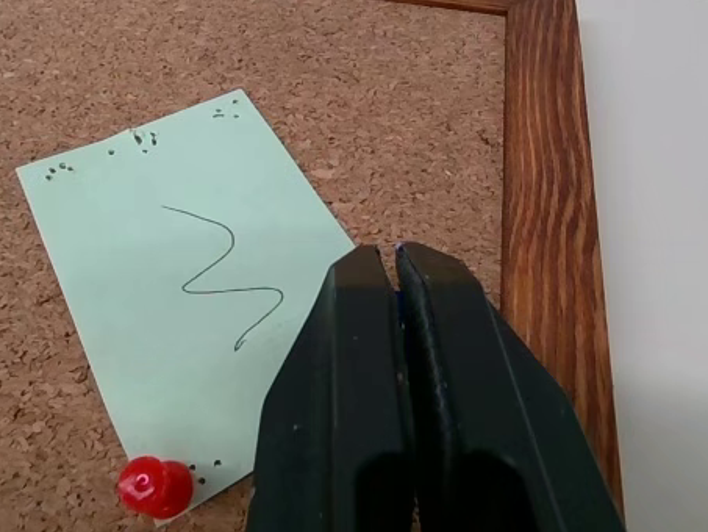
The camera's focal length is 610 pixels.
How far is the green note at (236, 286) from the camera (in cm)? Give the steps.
True size: about 5.2 cm
Endpoints: (84, 344), (351, 243)
Size in the image = sqrt((351 - 84)^2 + (344 - 243)^2) = 285 px
Distance from the camera = focal length * true size / size in the image = 610 * 5.2 / 285 = 11.1 cm
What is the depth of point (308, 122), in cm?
13.9
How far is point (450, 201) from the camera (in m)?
0.13
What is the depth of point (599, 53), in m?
0.17
